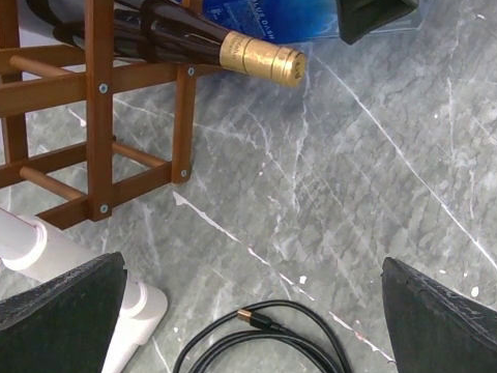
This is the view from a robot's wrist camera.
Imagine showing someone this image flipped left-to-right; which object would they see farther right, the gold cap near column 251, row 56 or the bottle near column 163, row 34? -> the bottle
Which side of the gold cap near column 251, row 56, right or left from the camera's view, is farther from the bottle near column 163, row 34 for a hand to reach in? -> right
